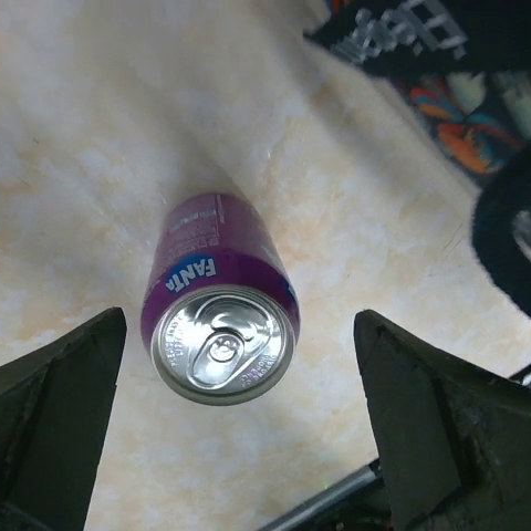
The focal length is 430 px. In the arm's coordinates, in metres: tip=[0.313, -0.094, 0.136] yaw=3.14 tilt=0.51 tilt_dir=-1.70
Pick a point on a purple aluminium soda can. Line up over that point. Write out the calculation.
Purple aluminium soda can: pixel (221, 321)
Going straight down, the gripper lands at: (239, 313)
Offset right in the picture ≈ -0.007 m
Offset up in the picture ≈ -0.003 m
Picture right, in the arm's axes = (cos(yaw), sin(yaw)) = (cos(3.14), sin(3.14)) = (-1.000, 0.002)
Picture up, in the arm's axes = (-sin(yaw), cos(yaw)) = (-0.002, -1.000)
Move = offset right × picture right + offset up × picture up = -0.007 × (-1.000, 0.002) + (-0.003) × (-0.002, -1.000) = (0.007, 0.003) m
Target = tip + move = (0.313, -0.094) + (0.007, 0.003) = (0.320, -0.091) m
Distance to move = √(0.007² + 0.003²) = 0.008 m
Lined up before moving (within 0.02 m)? 0.008 < 0.02, so yes
